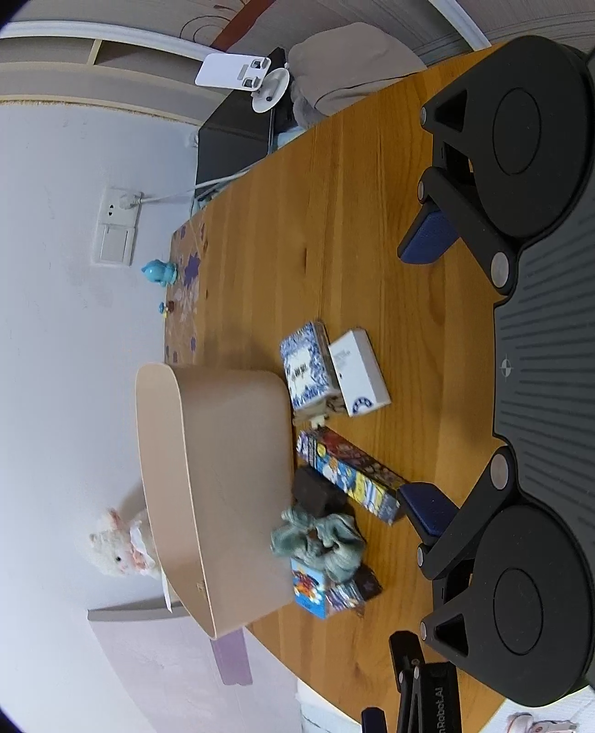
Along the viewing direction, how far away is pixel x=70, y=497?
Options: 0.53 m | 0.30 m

0.53 m

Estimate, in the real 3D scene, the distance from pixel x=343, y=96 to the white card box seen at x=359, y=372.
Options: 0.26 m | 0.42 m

0.42 m

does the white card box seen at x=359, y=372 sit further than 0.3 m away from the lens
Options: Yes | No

No

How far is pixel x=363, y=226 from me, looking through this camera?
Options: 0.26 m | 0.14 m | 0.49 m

0.26 m

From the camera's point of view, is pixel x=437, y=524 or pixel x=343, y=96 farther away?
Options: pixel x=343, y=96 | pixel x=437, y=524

pixel x=343, y=96

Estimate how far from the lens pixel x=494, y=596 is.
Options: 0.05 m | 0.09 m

0.05 m

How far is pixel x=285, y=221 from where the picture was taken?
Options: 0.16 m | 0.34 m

0.34 m

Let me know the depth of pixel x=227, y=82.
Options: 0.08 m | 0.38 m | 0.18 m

0.38 m

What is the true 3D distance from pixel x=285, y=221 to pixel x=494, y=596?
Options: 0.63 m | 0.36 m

0.36 m

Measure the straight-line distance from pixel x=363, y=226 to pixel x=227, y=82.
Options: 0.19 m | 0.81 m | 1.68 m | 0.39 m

0.39 m

